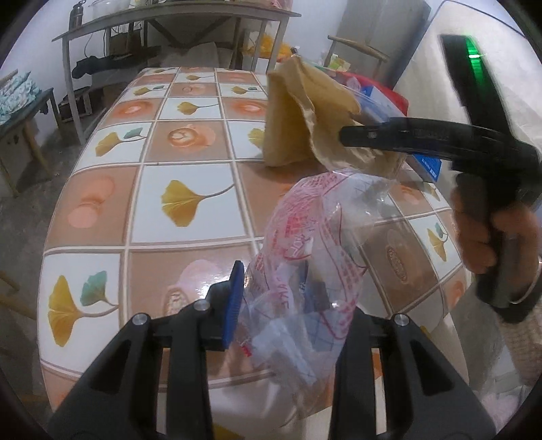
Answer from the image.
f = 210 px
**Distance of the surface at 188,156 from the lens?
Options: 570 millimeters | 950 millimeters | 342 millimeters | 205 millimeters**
205 millimeters

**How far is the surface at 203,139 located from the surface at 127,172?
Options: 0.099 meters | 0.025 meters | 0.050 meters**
0.099 meters

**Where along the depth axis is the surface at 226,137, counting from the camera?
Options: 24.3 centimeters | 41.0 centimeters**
24.3 centimeters

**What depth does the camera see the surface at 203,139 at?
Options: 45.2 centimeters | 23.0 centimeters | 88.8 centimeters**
23.0 centimeters

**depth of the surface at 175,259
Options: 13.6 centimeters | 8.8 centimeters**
13.6 centimeters

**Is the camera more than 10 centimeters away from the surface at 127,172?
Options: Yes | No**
Yes

